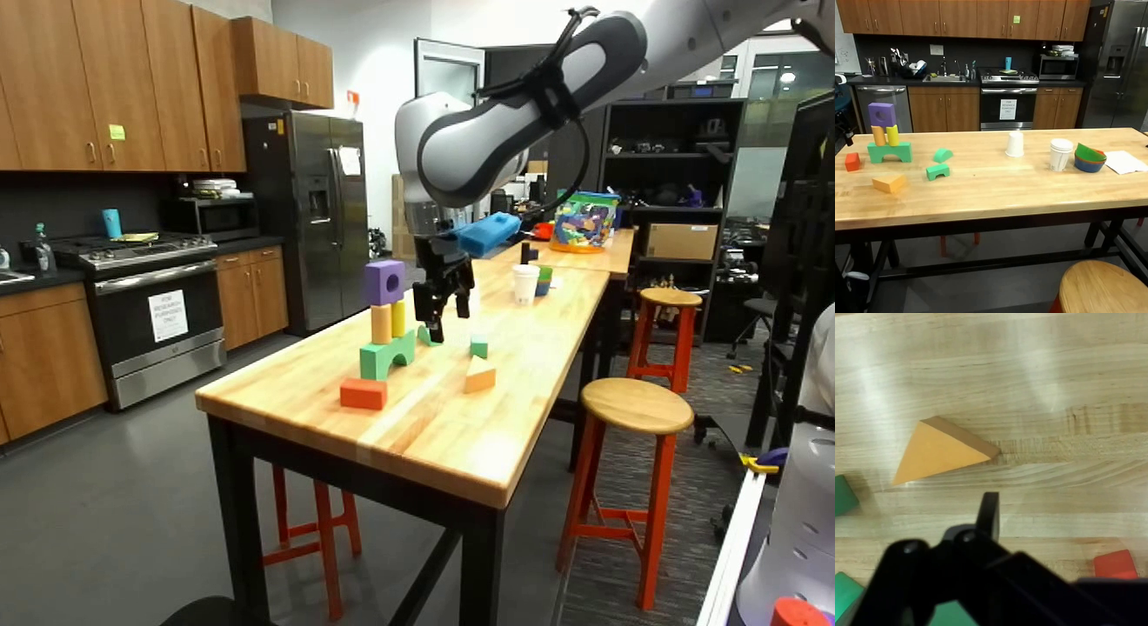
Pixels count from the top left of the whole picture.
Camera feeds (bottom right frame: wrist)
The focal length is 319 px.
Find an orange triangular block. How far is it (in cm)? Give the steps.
Pixel: (942, 453)
Edges: (933, 416), (947, 471)
Size in the image = sqrt((947 - 933)**2 + (471 - 416)**2) = 57 px
Physical size ~ 5.5 cm
Distance from the camera = focal length * physical size / size in the image = 319 * 5.5 / 57 = 30.8 cm
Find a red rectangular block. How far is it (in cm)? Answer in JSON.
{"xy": [1115, 564], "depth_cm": 30.8}
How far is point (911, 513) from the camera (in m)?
0.35
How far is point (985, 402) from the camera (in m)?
0.31
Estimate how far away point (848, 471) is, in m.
0.35
